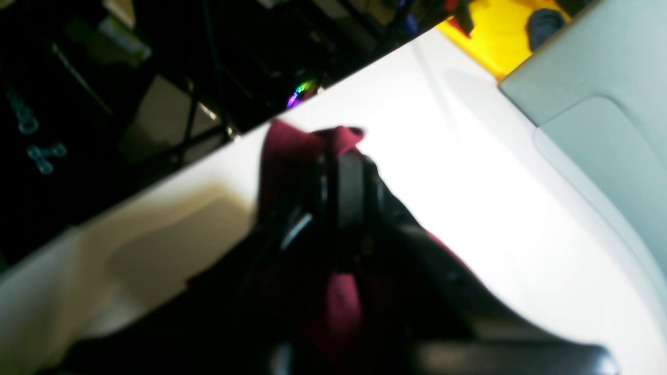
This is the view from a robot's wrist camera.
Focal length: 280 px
point 140,228 depth (from camera): 20.0 centimetres.
closest to lens, point 210,215 or point 492,170: Point 210,215.
sensor-to-point 464,148 distance: 40.3 centimetres.
straight-line distance point 210,215 to point 600,70: 56.9 centimetres.
depth separation point 600,70 to point 537,17: 24.7 centimetres.
range point 140,228 to point 537,17: 88.8 centimetres.
viewer distance to point 49,352: 15.4 centimetres.
3D distance between point 492,170 and point 464,148: 5.2 centimetres.
